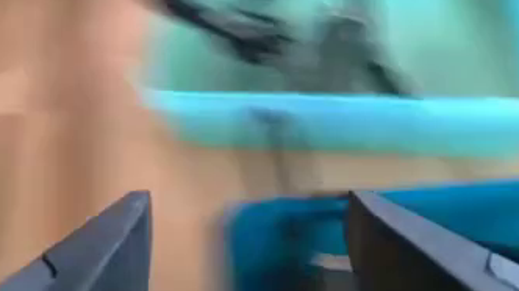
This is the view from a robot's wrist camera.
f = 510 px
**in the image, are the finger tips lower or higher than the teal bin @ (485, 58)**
Lower

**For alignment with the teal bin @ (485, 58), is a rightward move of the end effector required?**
Yes

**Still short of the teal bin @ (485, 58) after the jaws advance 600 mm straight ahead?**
No

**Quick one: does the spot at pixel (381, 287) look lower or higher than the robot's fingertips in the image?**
Lower

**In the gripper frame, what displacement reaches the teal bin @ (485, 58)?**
191 mm right, 30 mm down and 266 mm forward

